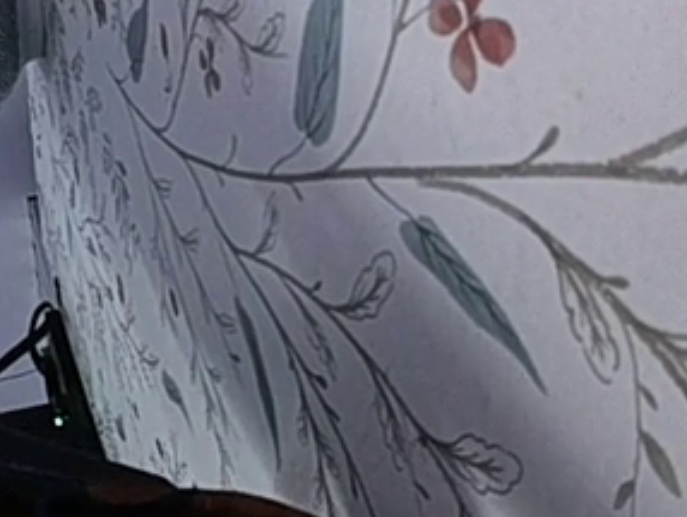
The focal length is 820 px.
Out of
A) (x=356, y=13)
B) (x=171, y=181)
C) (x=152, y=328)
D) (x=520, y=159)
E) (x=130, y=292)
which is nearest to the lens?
(x=520, y=159)

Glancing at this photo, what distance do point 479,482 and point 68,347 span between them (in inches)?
17.34

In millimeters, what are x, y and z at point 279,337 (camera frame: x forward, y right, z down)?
(149, -12, 14)

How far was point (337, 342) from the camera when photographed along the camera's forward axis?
12.6 cm

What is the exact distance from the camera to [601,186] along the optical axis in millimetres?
70

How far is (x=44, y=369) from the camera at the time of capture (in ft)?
1.673

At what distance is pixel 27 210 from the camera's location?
0.599 m

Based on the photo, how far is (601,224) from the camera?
0.070 meters

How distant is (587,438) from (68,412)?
0.435 meters

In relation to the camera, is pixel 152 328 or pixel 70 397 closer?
pixel 152 328

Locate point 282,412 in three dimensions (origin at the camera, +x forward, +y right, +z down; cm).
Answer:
(15.3, -1.1, 2.9)

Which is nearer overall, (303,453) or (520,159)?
(520,159)

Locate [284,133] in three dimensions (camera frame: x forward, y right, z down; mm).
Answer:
(131, -9, -20)

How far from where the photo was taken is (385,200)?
0.105 m

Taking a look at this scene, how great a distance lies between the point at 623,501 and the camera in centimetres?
7.1

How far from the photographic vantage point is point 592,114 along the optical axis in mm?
69

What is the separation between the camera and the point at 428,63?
9.1 centimetres

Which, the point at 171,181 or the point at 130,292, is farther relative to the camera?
the point at 130,292

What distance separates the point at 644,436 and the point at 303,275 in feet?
0.245

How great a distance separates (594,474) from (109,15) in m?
0.209

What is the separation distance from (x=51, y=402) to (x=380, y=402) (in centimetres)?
41.9

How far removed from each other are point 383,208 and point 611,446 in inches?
1.79

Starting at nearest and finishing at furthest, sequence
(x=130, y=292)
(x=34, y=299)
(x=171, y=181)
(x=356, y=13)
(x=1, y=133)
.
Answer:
(x=356, y=13) → (x=171, y=181) → (x=130, y=292) → (x=1, y=133) → (x=34, y=299)
